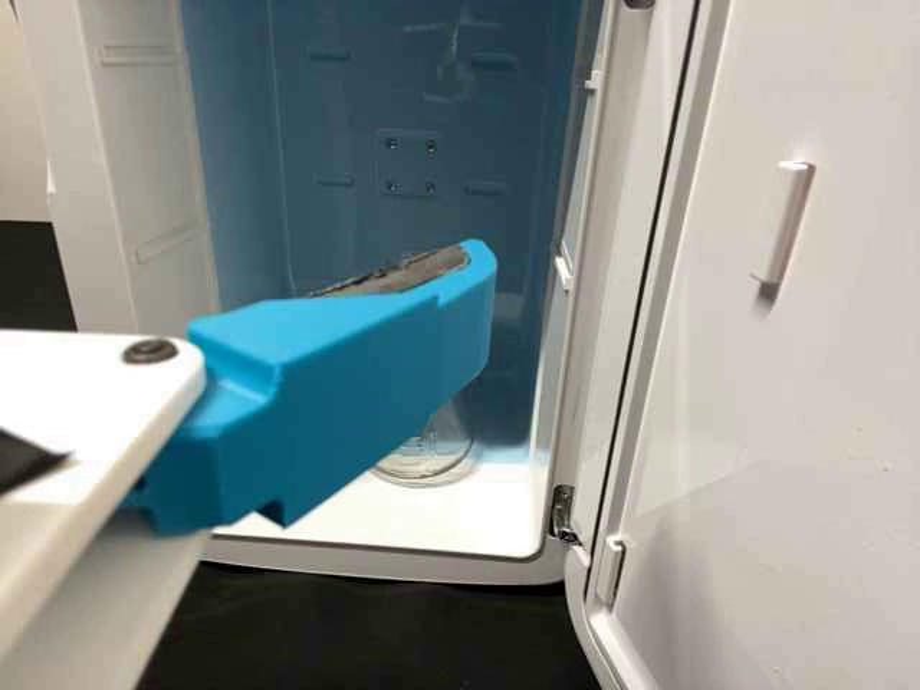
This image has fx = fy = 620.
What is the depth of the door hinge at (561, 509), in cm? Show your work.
Physical span ≈ 2.8 cm
Opposite edges: (558, 485), (565, 540)
Apparent span = √((565 − 558)² + (540 − 485)²) = 55 px
Distance from the camera = focal length × physical span ÷ apparent span = 620 × 2.8 ÷ 55 = 31.6 cm
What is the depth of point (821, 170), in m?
0.170
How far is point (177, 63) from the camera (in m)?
0.325
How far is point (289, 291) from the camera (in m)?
0.507
